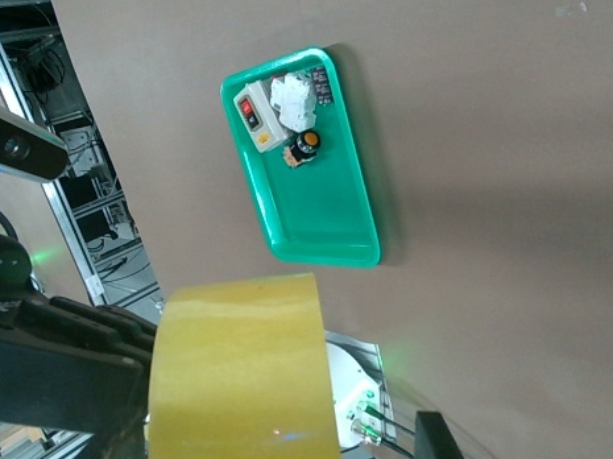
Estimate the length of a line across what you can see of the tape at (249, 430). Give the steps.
Physical span ≈ 4.9 cm
Edges: (148, 431), (333, 413)
Span in the image = √((333 - 148)² + (431 - 413)²) = 186 px
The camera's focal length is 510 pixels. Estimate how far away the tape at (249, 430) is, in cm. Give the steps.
Depth = focal length · physical span / span in the image = 510 · 4.9 / 186 = 13.4 cm
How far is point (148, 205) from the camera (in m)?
1.31
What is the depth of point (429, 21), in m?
0.60
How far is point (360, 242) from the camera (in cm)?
81.8
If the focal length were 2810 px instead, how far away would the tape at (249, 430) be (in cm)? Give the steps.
Depth = focal length · physical span / span in the image = 2810 · 4.9 / 186 = 74.0 cm
